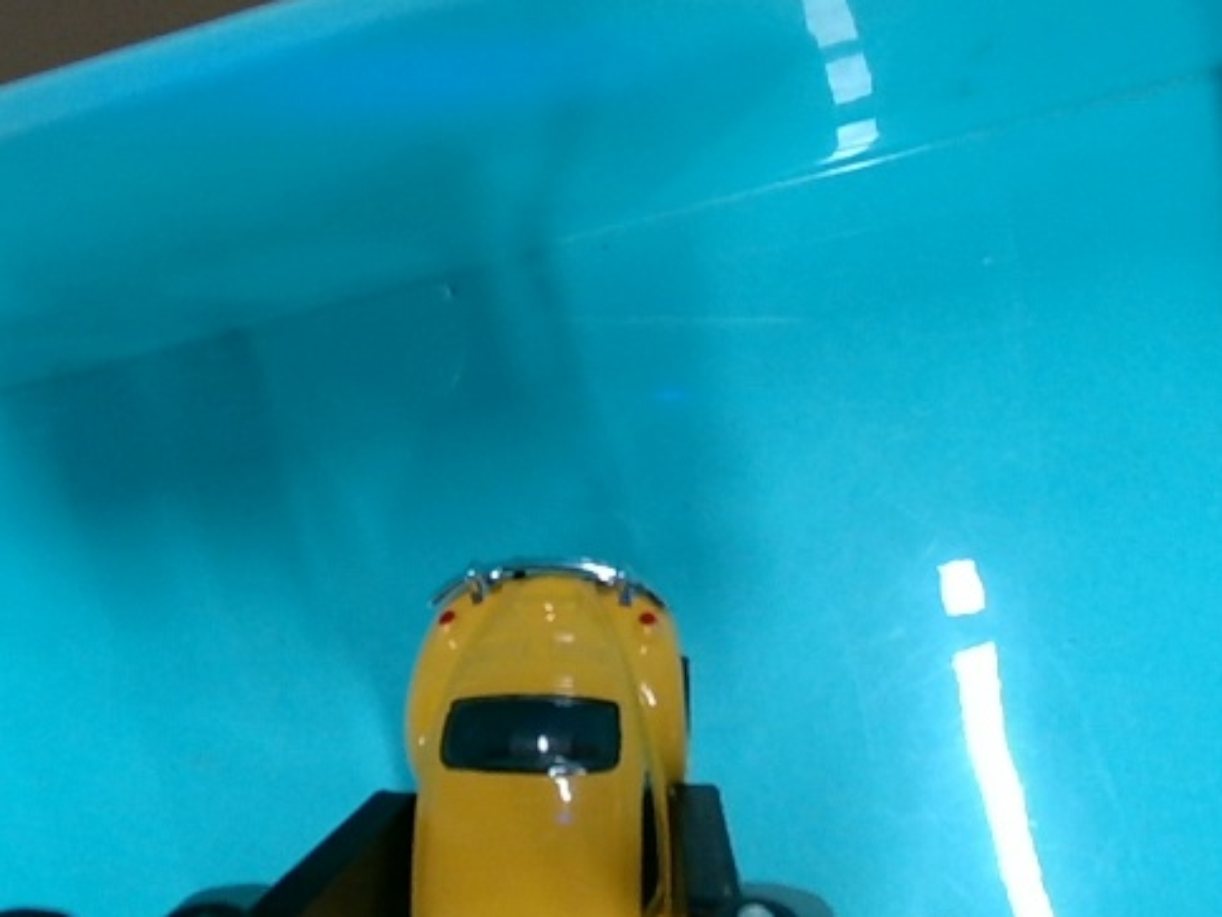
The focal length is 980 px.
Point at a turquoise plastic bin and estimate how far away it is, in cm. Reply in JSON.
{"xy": [892, 263], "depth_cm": 17.6}
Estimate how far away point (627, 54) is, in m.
0.115
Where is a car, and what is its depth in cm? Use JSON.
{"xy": [549, 680], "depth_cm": 14.8}
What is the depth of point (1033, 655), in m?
0.184
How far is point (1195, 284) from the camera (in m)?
0.172
